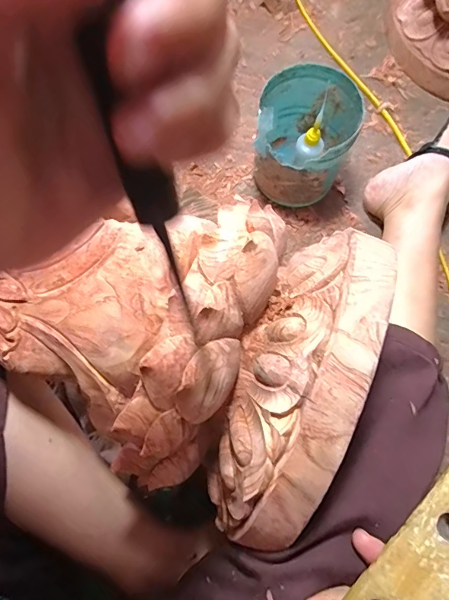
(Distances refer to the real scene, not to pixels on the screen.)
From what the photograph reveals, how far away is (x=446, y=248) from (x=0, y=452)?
52.0 centimetres

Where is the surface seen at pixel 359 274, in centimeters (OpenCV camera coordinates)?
(8.1, -1.5, 25.2)

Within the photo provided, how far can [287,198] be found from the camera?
515 millimetres

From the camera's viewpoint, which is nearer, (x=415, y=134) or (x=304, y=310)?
(x=304, y=310)

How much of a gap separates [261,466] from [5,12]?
0.229 m

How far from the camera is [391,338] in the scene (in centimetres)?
34.4

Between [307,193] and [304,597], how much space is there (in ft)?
1.302

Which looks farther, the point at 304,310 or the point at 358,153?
the point at 358,153

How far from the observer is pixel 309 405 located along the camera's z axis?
22.5cm

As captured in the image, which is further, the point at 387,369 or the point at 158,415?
the point at 387,369

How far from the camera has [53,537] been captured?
330 millimetres

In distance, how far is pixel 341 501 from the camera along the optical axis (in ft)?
0.835

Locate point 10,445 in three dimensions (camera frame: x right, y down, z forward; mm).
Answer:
(-153, 104, 300)

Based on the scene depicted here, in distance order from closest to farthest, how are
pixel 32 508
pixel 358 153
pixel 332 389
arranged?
pixel 332 389 → pixel 32 508 → pixel 358 153

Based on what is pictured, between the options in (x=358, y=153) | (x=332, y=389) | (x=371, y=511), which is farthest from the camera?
(x=358, y=153)

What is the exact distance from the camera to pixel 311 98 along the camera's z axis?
491 millimetres

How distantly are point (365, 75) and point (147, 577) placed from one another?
65.7cm

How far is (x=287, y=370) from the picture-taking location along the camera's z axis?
242 mm

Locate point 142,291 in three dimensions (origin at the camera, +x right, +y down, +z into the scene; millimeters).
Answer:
(-52, -5, 268)

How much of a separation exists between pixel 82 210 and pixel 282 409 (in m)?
0.157

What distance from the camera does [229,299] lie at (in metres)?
0.249

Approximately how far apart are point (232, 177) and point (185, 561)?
0.433 m

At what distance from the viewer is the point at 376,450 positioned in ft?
0.909
